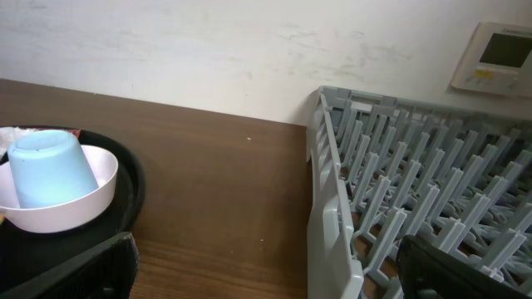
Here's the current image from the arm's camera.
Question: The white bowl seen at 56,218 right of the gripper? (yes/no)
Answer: no

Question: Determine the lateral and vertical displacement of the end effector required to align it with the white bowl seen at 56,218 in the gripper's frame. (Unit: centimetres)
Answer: left 20.6, down 10.2

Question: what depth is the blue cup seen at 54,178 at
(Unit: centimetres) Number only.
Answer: 26.1

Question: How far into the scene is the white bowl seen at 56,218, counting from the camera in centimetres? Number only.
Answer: 26.4

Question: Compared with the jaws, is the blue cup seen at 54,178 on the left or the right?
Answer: left

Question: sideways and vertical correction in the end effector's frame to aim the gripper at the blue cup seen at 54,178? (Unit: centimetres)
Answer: left 20.5, down 6.4

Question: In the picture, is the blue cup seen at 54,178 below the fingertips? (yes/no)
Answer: no

